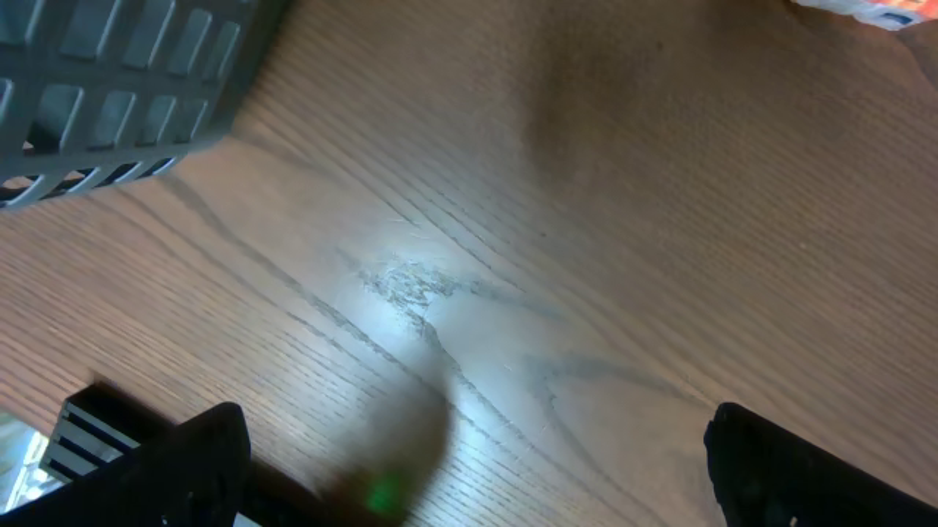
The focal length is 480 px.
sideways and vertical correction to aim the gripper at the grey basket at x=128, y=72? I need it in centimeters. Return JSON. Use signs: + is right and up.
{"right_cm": -11.5, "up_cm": 6.1}
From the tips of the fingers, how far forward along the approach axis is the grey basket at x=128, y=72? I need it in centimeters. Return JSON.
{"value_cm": 9.9}
